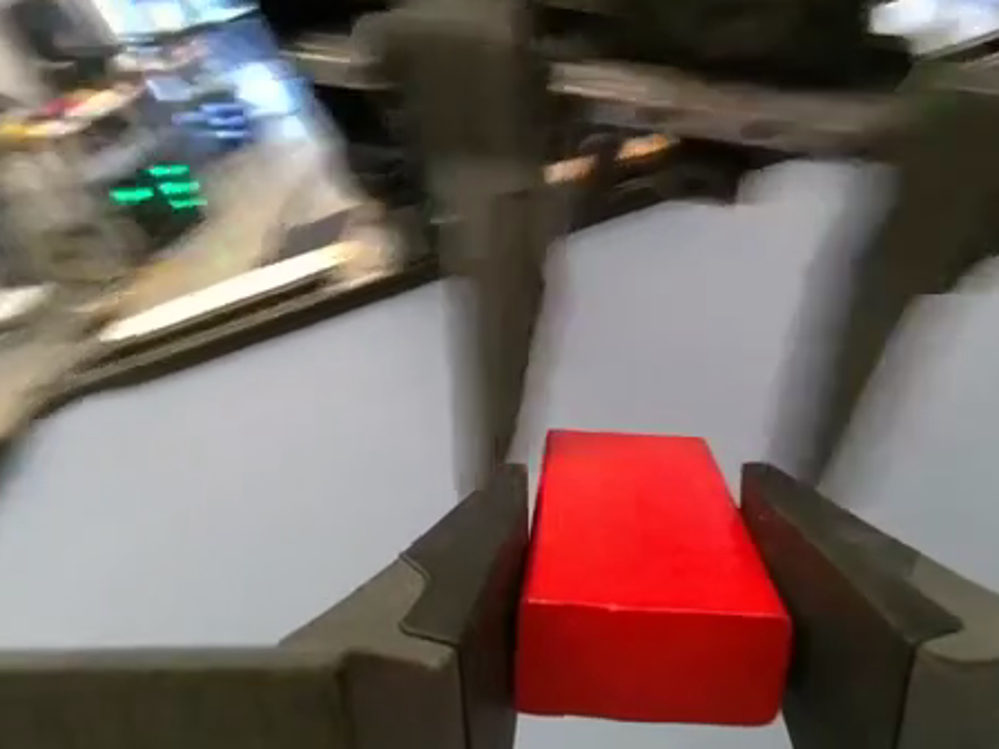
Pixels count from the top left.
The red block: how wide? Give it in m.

0.029 metres

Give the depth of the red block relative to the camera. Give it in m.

0.081 metres

